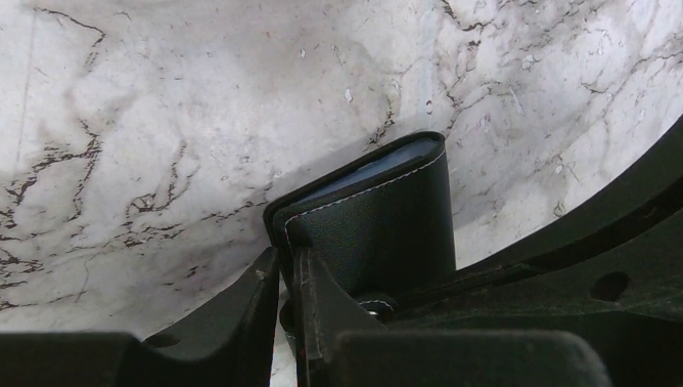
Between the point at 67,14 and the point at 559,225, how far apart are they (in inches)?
5.82

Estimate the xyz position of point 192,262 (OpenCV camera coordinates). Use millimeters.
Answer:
(-49, 23, 141)

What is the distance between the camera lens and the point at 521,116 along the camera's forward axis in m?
0.217

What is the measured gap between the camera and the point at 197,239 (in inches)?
5.49

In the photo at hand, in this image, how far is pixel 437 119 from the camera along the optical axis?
18.5cm

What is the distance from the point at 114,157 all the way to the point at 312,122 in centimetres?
6.4

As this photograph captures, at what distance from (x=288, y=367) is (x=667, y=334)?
0.128 m

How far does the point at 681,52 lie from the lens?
0.290m

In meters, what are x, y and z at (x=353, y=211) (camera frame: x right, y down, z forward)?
(0.004, 0.006, 0.154)

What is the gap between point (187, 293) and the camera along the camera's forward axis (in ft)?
0.472

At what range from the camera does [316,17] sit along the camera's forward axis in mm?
139

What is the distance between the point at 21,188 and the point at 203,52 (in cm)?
6.0

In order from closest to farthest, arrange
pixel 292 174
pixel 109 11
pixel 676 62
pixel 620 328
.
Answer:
1. pixel 109 11
2. pixel 620 328
3. pixel 292 174
4. pixel 676 62

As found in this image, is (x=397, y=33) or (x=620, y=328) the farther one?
(x=397, y=33)

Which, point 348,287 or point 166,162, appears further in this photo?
point 348,287

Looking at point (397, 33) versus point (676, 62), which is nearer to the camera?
point (397, 33)

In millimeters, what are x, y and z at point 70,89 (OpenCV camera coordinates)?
(-68, -26, 106)

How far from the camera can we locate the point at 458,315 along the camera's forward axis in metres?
0.142

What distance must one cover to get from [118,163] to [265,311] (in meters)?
0.059

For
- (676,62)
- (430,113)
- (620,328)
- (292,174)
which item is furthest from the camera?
(676,62)

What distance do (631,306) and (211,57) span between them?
125mm

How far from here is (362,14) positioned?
14.9 centimetres

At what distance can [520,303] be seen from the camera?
0.130 m
